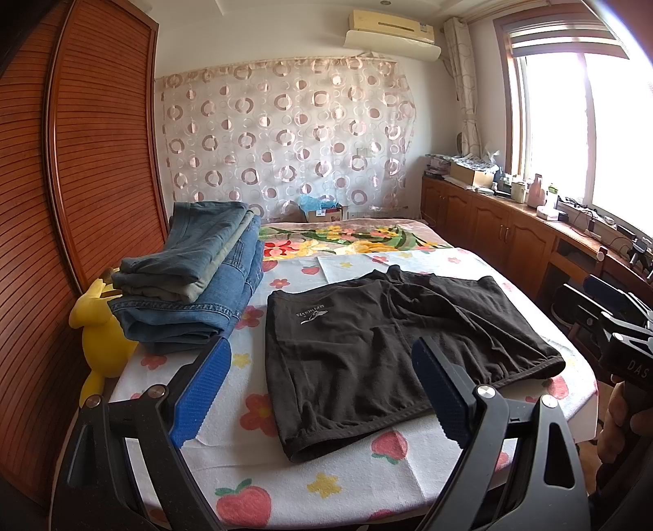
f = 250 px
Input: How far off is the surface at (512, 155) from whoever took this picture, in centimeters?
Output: 137.5 centimetres or so.
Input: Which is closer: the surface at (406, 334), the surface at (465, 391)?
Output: The surface at (465, 391) is the nearer one.
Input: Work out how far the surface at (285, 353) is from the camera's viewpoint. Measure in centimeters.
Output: 28.3 centimetres from the camera.
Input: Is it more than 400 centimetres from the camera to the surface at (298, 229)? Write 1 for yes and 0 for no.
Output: 0
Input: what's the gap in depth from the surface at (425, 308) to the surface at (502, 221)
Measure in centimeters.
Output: The gap is 94.1 centimetres.
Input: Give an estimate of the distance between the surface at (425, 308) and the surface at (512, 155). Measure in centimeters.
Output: 197.3 centimetres or so.
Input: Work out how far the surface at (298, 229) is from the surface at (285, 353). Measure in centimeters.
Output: The distance is about 122.2 centimetres.
